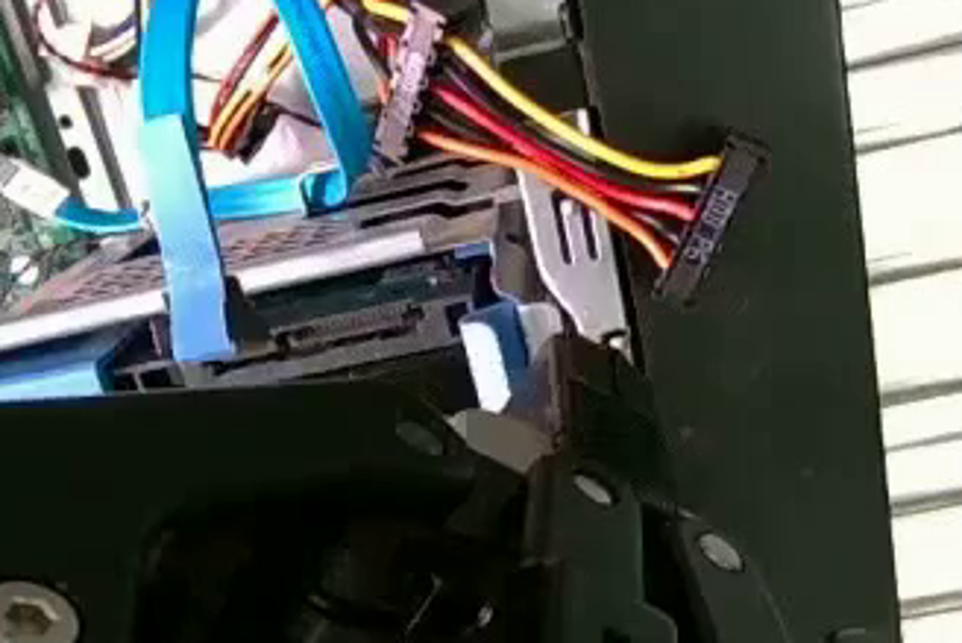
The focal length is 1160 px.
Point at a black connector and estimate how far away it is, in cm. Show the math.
Pixel: (746, 157)
Opposite edges: (676, 300), (750, 143)
Size in pixels = √((750 − 676)² + (300 − 143)²) = 174 px
Physical size ≈ 2.3 cm
Distance = focal length × physical size / size in pixels = 1160 × 2.3 / 174 = 15.3 cm
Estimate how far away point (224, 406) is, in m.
0.104
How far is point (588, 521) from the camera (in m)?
0.121
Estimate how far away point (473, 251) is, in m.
0.203
